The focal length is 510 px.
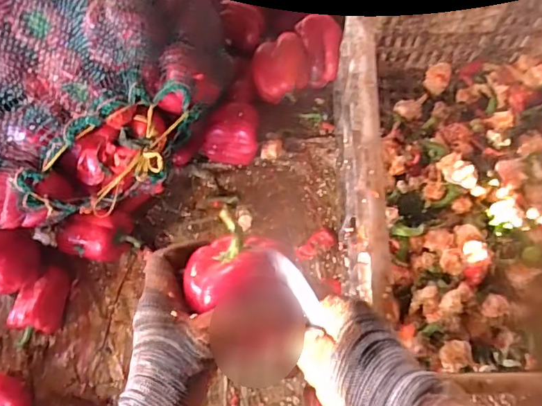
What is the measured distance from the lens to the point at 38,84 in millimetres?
648

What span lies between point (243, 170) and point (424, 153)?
0.927 ft

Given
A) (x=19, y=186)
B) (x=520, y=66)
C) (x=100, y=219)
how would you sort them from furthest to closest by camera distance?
(x=520, y=66), (x=100, y=219), (x=19, y=186)

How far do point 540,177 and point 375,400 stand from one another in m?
0.507

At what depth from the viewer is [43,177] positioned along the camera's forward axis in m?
0.658

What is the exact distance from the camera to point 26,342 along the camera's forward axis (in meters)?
0.736

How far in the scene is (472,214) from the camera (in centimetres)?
69.8

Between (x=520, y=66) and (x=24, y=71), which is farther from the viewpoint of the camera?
(x=520, y=66)

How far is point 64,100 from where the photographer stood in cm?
65.3

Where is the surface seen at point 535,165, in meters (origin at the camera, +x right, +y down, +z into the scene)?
(0.350, -0.050, 0.678)

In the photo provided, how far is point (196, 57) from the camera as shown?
0.675 metres

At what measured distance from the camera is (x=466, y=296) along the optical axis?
0.624 metres

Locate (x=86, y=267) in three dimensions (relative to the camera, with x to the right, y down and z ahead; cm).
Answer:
(-28.2, 9.8, 78.2)

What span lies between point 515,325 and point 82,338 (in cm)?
60.3

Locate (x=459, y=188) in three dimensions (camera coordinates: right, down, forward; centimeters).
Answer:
(25.1, -1.9, 68.3)

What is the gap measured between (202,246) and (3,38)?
435 mm

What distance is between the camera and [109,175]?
0.693 meters

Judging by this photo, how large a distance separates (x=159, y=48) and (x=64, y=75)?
12.4cm

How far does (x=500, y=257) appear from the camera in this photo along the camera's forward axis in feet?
2.111

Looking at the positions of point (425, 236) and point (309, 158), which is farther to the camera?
point (309, 158)

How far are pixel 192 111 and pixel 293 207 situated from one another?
221 millimetres

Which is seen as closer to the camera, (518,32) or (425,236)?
(425,236)

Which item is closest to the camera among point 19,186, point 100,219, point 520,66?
point 19,186
